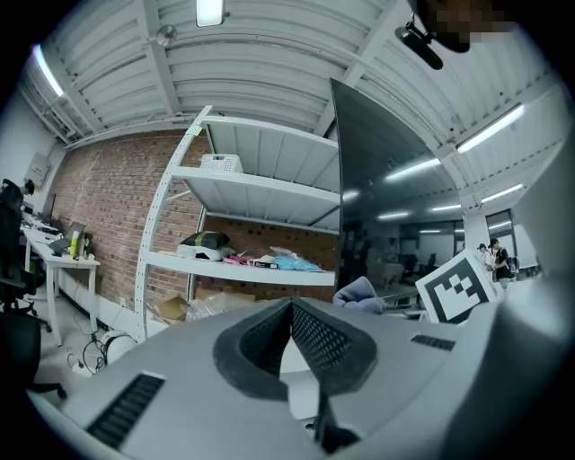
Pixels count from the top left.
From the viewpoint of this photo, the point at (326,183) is 130 centimeters away.
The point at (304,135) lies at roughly 75 centimeters from the camera.
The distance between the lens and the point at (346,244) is 22 centimeters.
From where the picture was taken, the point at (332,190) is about 141 centimeters away.
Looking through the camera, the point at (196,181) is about 63 centimeters away.
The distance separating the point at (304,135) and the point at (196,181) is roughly 70 centimeters.
